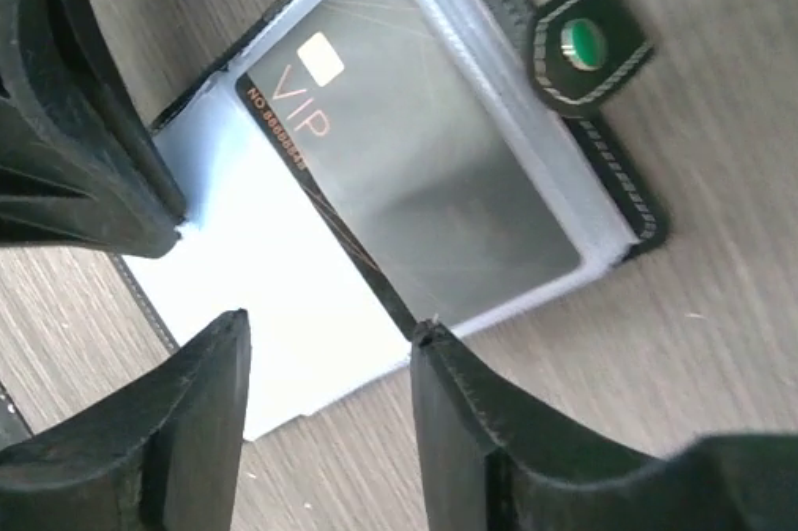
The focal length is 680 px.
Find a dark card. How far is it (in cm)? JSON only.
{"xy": [357, 90], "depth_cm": 16.8}
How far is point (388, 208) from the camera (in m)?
0.18
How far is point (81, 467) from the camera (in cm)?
6.9
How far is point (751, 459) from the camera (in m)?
0.04
